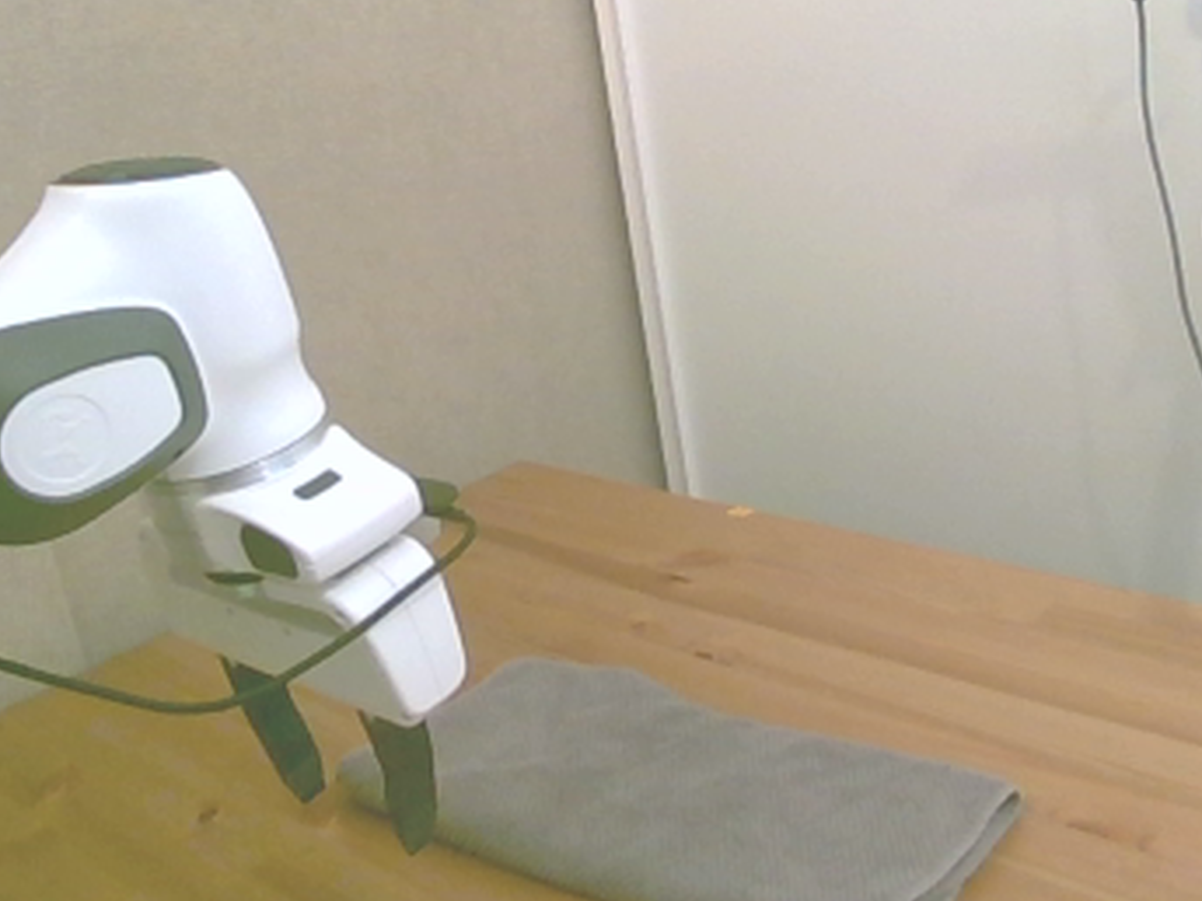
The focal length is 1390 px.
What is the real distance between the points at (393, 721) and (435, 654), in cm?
5.7
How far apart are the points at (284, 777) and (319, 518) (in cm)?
21.2
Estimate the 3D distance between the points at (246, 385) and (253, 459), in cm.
3.3
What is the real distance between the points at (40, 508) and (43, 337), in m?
0.06
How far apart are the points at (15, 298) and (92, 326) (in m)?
0.03
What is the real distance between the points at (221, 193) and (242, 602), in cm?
20.2
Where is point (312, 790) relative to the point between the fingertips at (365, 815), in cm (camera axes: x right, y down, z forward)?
-3.4, -0.5, 2.2
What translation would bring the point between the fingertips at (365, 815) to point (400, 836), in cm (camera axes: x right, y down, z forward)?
2.7, -0.4, -4.0
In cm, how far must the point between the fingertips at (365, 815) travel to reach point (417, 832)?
4.9
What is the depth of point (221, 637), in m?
0.69
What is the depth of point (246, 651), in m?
0.68
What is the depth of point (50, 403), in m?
0.52
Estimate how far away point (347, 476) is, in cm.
61.6
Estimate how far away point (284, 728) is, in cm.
71.8
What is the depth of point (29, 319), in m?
0.53
